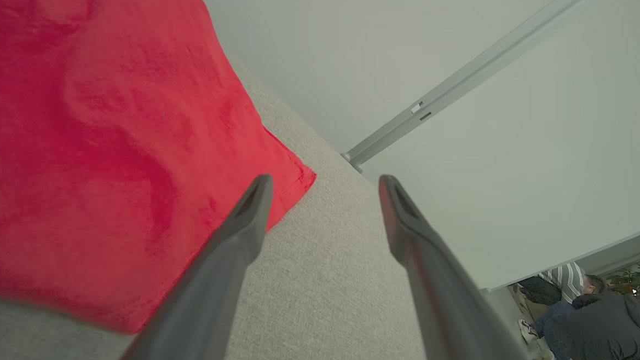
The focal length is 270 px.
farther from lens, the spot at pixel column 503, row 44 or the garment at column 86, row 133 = the spot at pixel column 503, row 44
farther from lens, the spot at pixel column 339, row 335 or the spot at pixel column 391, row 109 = the spot at pixel column 391, row 109
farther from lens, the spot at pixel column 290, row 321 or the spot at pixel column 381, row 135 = the spot at pixel column 381, row 135
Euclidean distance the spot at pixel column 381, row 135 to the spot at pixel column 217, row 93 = 0.612 m
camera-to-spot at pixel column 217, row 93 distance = 0.244 m
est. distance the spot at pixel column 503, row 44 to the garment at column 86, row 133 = 0.789 m
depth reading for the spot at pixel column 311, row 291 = 0.232 m
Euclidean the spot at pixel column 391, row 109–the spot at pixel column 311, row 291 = 0.610 m
